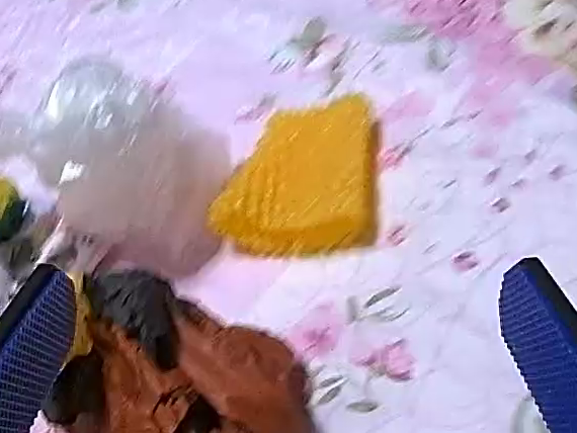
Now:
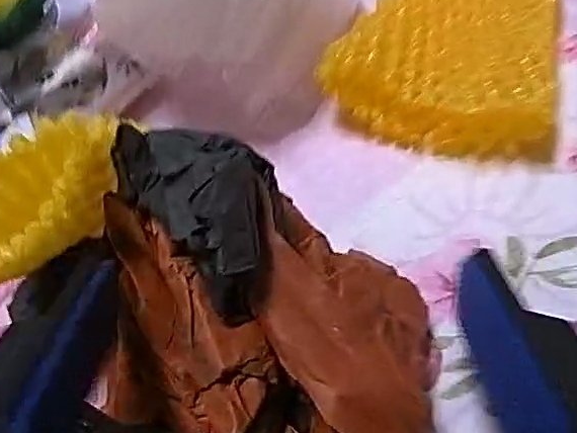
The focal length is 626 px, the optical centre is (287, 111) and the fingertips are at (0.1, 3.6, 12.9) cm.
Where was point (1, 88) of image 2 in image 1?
[7, 269]
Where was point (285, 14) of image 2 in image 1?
[179, 189]
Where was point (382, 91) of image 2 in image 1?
[251, 224]
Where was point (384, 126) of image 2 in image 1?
[260, 246]
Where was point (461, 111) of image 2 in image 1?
[299, 227]
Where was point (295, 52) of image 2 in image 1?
[193, 211]
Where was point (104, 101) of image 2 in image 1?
[78, 266]
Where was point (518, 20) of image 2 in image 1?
[338, 154]
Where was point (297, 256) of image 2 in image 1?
[195, 328]
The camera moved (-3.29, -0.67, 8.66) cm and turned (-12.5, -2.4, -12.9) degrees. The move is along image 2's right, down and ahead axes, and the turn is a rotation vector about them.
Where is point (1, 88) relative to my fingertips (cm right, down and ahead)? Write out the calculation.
Same point in image 1: (7, 269)
Lens distortion: too large to triangulate
Estimated depth: about 18.3 cm
Right of the camera: about -9.1 cm
Down from the camera: about -0.7 cm
From the fingertips = (right, down, depth) - fingertips = (-9.1, -0.7, 18.3) - (0.1, 3.6, 12.9) = (-9.2, -4.3, 5.4) cm
Would closing now pinch that exact spot? no
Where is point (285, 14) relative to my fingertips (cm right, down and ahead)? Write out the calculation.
Same point in image 1: (179, 189)
Lens distortion: small
Corrected for the turn = (179, 189) rotated by (12.5, 2.4, 12.9) degrees = (206, 30)
Disparity in x = 206 - 285 = -79 px
Pixels from centre = 206 - 287 = -81 px
Depth = (focal length * move right - pixels from centre * move ahead) / disparity = (626 * (-3.29) - (-81) * 8.66) / (-79) = (-2059.54 - (-701.46)) / (-79) = -1358.08 / (-79) = 17.2 cm
Right of the camera = (x - centre x) * depth / focal length = (285 - 287) * 17.2 / 626 = -0.1 cm
Down from the camera = (y - centre y) * depth / focal length = (14 - 111) * 17.2 / 626 = -2.7 cm
From the fingertips = (right, down, depth) - fingertips = (-0.1, -2.7, 17.2) - (0.1, 3.6, 12.9) = (-0.2, -6.3, 4.3) cm
Would closing now pinch that exact spot? no
